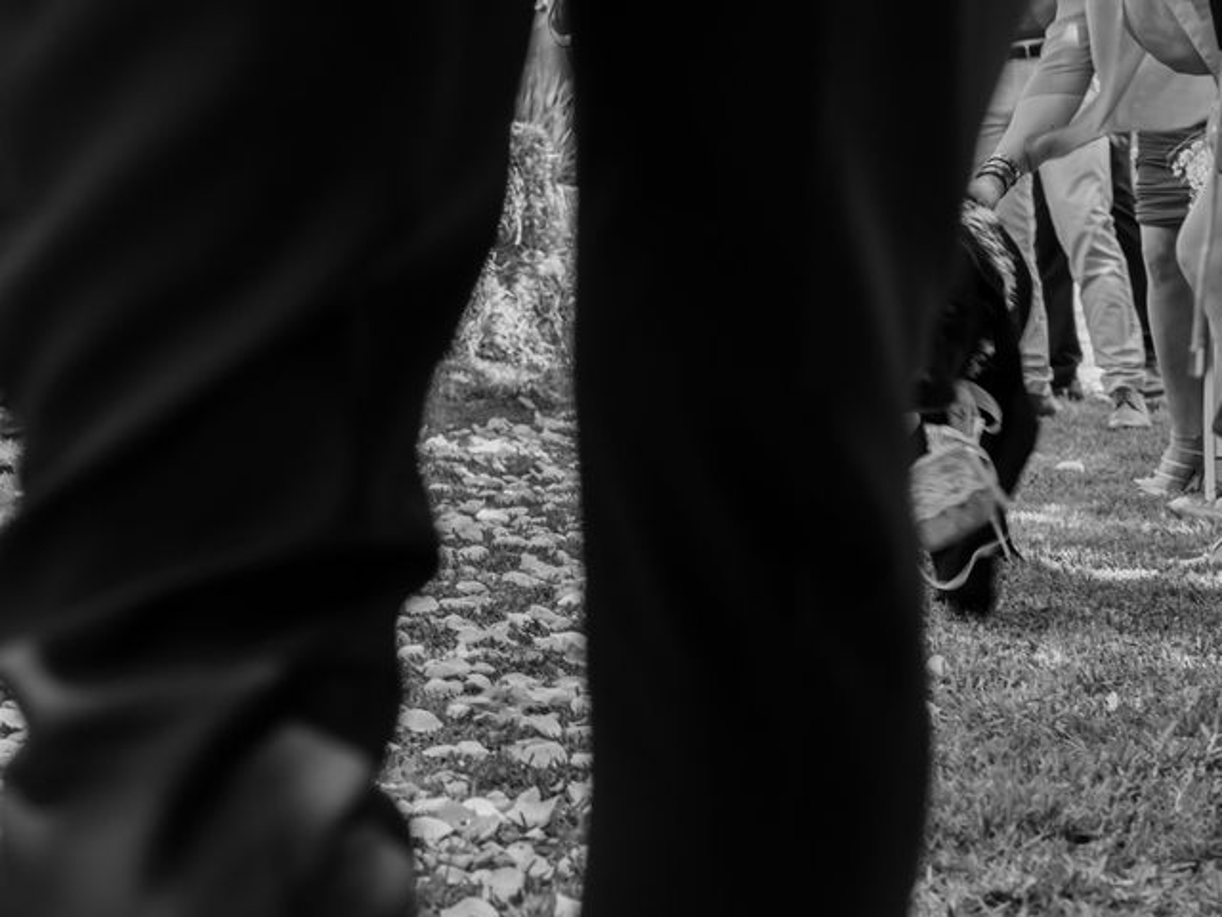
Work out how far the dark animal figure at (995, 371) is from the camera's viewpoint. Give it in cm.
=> About 439.3 cm.
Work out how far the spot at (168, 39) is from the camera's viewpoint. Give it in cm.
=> About 299.2 cm.
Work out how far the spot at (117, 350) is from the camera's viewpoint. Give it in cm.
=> About 300.2 cm.
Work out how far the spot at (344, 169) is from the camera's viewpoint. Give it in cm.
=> About 301.5 cm.
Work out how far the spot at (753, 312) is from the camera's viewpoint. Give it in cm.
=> About 309.9 cm.
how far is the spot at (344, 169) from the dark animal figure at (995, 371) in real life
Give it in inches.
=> About 66.2 in.
